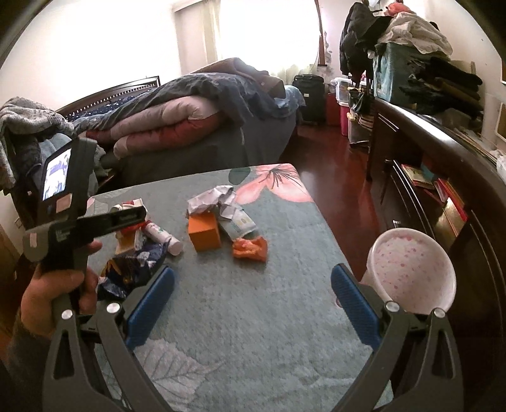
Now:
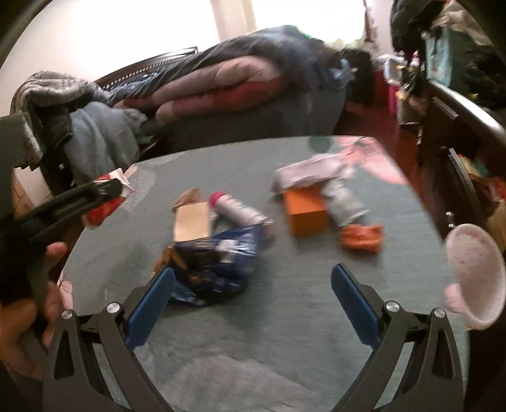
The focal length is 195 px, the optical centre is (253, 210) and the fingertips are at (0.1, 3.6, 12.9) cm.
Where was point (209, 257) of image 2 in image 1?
[134, 264]
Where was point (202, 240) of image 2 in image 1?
[129, 252]
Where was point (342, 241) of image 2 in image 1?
[233, 252]
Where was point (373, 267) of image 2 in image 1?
[258, 272]
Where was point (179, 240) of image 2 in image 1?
[116, 254]
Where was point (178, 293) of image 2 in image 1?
[116, 292]
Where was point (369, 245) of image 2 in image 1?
[249, 254]
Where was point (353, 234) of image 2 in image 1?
[238, 246]
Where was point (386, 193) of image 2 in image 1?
[287, 211]
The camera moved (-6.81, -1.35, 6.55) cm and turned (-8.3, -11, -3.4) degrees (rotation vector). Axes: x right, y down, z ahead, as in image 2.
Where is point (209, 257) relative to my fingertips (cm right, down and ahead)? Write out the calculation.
Same point in image 1: (134, 264)
Lens distortion: too large to triangulate
Depth ≈ 15.9 cm
Right of the camera ≈ -3.8 cm
Down from the camera ≈ 3.9 cm
Offset = (right, down, depth) - fingertips = (-3.8, 3.9, 15.9) - (0.1, 3.6, 12.9) = (-3.9, 0.3, 3.0) cm
Would the fingertips close on that exact spot? no
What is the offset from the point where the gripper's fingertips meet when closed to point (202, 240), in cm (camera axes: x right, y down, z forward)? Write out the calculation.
Same point in image 1: (129, 252)
Lens distortion: too large to triangulate
Depth ≈ 16.8 cm
Right of the camera ≈ -4.6 cm
Down from the camera ≈ 2.7 cm
Offset = (right, down, depth) - fingertips = (-4.6, 2.7, 16.8) - (0.1, 3.6, 12.9) = (-4.7, -0.9, 3.9) cm
Would the fingertips close on that exact spot? no
